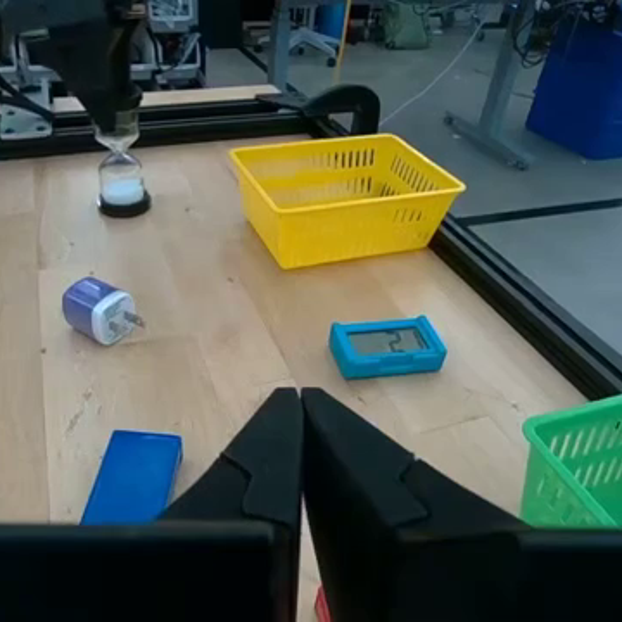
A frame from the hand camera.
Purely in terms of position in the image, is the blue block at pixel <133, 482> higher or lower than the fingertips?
lower
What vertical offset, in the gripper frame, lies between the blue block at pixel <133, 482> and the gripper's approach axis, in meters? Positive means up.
-0.104
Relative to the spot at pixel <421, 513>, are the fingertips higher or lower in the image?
higher
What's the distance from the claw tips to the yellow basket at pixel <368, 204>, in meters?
0.312
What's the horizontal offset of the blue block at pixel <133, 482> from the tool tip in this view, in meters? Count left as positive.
+0.061
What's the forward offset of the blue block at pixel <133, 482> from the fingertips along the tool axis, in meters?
0.113
